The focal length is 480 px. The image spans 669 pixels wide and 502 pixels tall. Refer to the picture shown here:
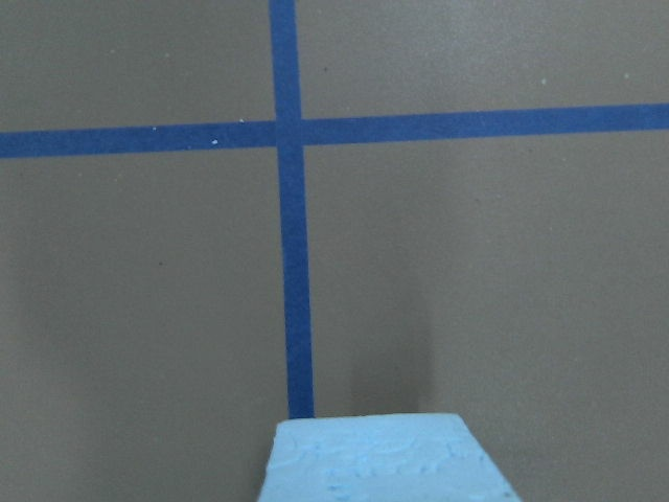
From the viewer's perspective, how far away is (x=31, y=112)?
0.611 feet

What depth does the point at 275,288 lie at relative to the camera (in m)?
0.188

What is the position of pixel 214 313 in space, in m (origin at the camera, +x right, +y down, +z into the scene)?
(-0.047, 0.025, 0.188)

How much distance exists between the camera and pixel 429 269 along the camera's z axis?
0.188 metres

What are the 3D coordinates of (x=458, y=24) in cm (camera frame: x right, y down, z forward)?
(4.8, -8.7, 18.6)

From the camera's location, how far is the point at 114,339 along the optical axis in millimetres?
188

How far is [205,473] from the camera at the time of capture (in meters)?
0.189

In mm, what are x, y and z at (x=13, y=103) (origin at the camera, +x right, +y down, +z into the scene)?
(-125, -57, 186)

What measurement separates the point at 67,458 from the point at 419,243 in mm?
162

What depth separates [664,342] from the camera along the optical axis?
188 millimetres

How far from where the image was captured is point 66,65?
0.186m

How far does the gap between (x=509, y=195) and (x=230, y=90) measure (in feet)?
0.379

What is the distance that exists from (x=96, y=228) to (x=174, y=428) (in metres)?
0.084

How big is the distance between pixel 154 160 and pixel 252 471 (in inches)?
5.01

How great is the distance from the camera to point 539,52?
18.6 centimetres

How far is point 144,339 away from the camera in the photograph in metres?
0.188

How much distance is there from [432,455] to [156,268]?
12.1cm

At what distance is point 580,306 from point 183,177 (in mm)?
163
